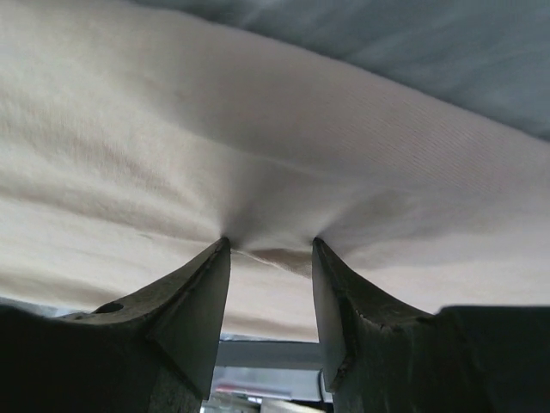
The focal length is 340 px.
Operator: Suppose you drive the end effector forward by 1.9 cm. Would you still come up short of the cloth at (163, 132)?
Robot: No.
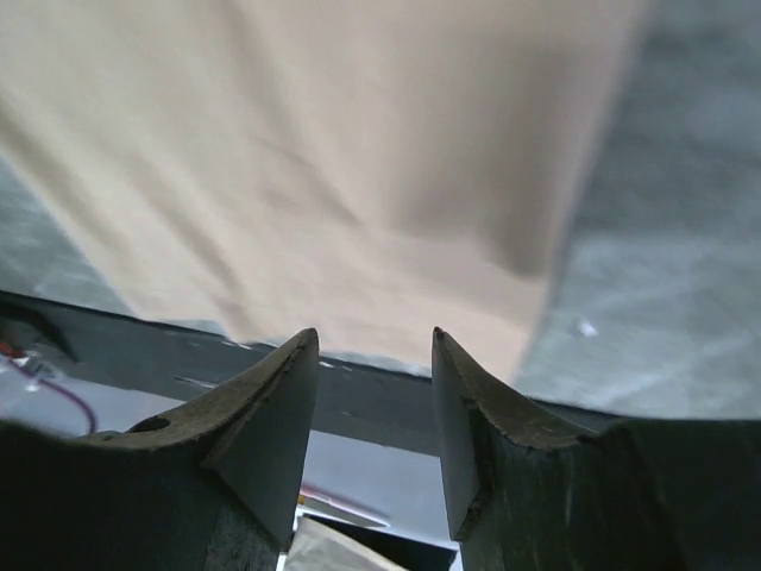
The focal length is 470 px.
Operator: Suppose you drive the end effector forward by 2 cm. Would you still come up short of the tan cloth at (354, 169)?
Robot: Yes.
